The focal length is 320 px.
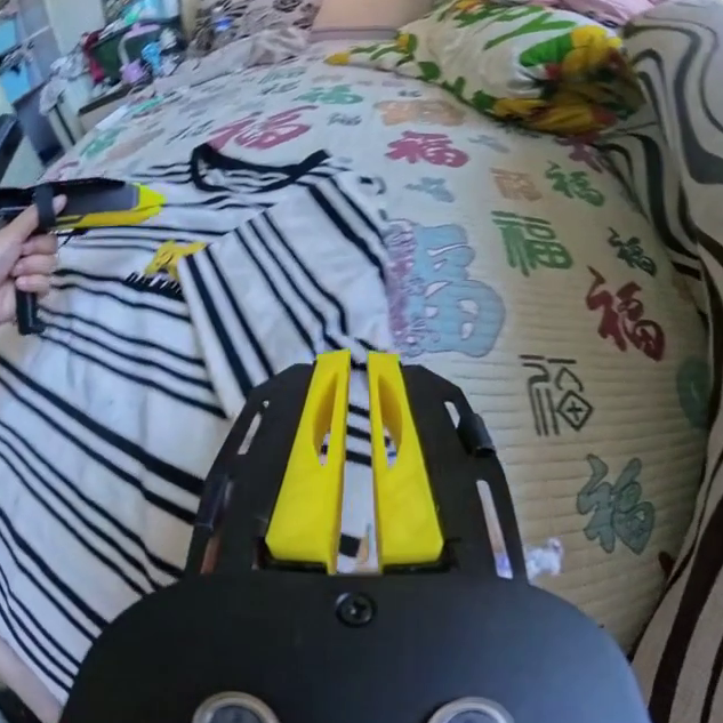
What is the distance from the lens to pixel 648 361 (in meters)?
0.232

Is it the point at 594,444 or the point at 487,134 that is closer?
the point at 594,444

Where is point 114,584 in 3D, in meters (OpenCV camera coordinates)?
(-0.167, 0.150, 0.146)

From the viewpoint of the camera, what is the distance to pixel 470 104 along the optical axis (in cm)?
50.1

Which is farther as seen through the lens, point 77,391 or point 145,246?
point 145,246

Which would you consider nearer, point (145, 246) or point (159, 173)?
point (145, 246)

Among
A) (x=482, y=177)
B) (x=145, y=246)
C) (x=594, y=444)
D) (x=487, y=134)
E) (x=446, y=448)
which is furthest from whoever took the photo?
(x=487, y=134)

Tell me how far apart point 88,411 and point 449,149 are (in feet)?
1.711

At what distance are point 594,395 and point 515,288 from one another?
0.115m

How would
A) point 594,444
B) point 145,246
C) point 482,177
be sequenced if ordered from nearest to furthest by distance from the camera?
point 594,444 < point 145,246 < point 482,177

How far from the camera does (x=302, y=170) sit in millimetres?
331

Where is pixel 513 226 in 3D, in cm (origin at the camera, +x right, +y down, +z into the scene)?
(16.4, -14.6, 30.8)

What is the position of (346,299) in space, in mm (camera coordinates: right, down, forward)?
(-11, -47, 243)

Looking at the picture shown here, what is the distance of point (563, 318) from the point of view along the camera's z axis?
0.252 meters

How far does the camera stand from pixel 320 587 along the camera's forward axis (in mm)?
47

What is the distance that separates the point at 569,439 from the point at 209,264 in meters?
0.330

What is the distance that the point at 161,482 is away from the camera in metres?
0.175

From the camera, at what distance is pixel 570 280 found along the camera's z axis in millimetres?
275

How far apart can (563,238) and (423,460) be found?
0.353 metres

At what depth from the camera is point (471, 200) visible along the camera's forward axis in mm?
326

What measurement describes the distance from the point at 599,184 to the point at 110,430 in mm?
668

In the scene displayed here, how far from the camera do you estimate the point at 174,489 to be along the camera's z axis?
173 millimetres

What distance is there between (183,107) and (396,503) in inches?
39.37
